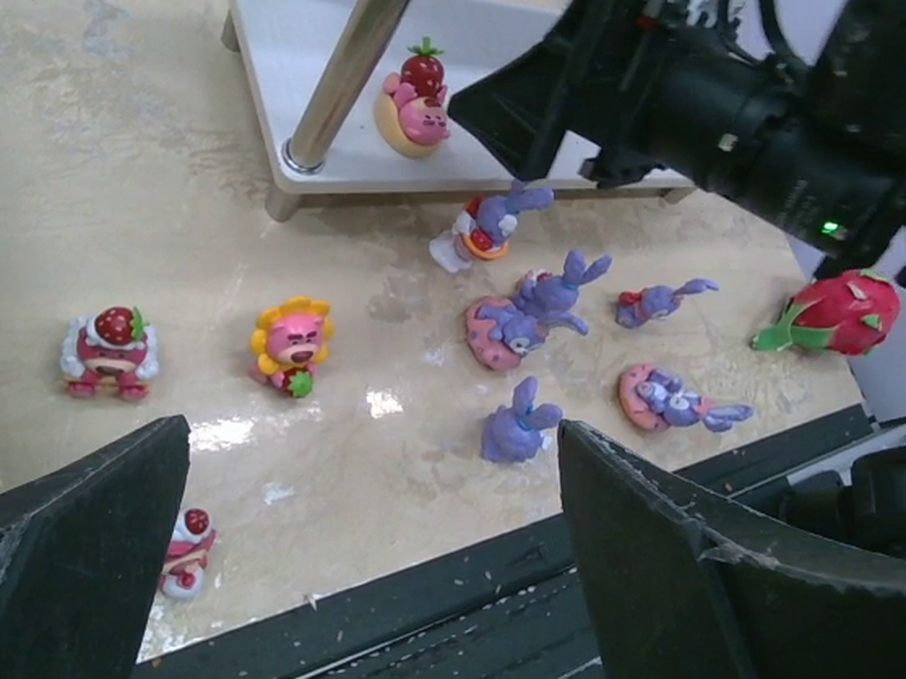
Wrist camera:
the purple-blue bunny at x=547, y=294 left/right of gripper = right
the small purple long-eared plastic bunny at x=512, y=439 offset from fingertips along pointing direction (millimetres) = 155
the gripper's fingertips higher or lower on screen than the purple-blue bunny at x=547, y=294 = lower
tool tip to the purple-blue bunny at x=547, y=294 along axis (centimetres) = 27.6
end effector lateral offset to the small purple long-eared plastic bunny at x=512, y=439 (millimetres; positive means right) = 85
